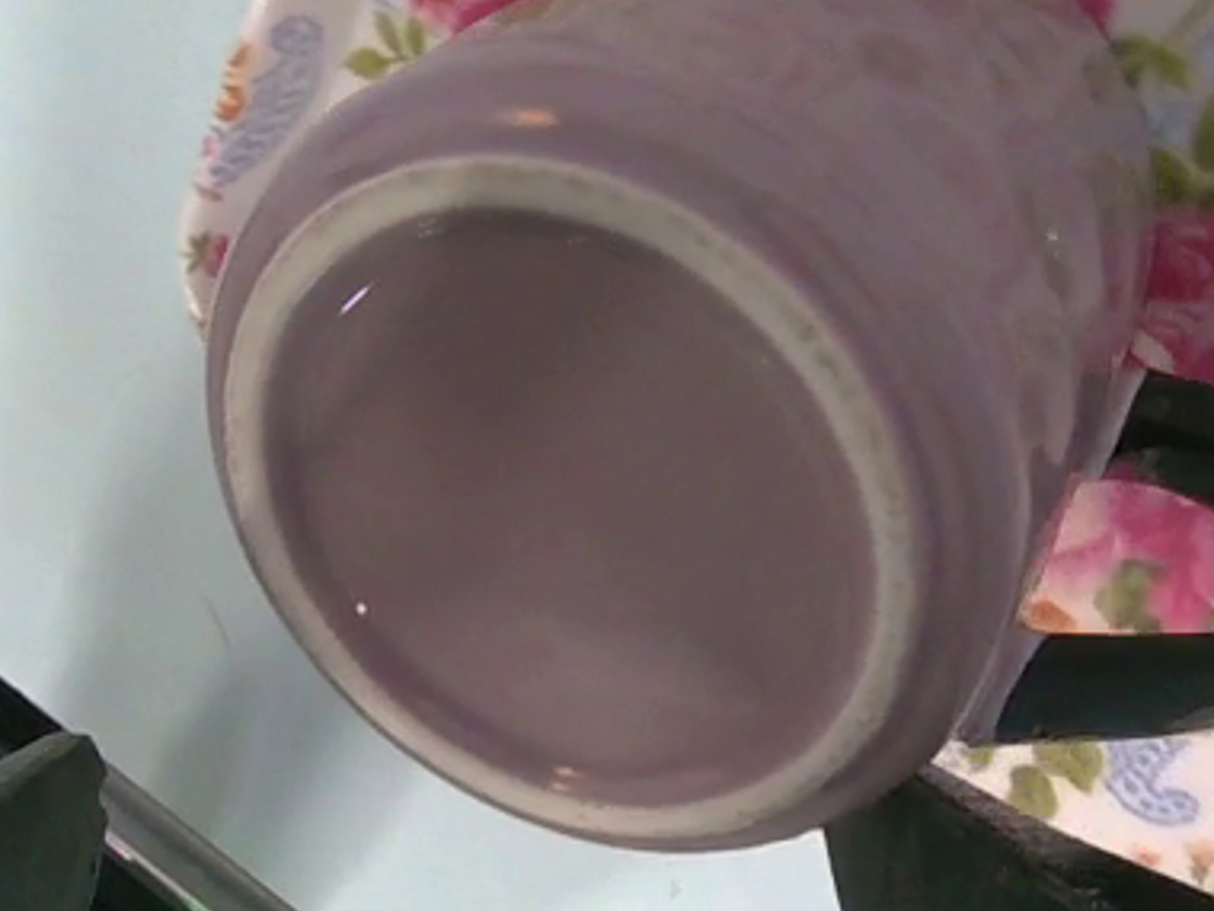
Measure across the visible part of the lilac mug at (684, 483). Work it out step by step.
Physical size: about 10.7 cm
Edge pixels: (347, 695), (1148, 193)
Size in the image = sqrt((1148 - 347)^2 + (695 - 193)^2) = 945 px
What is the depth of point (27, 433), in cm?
28.4
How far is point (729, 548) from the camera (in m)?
0.107
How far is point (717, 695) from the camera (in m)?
0.117
